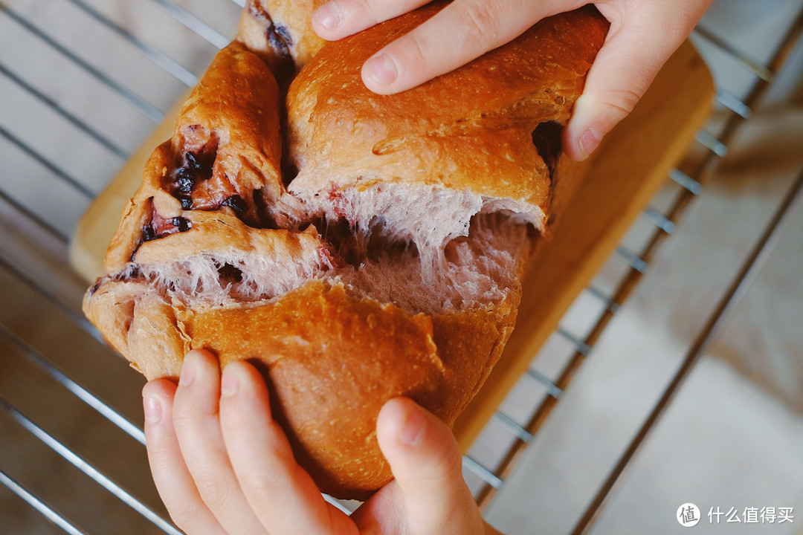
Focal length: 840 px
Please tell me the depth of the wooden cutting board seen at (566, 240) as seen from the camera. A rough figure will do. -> Approx. 27 centimetres
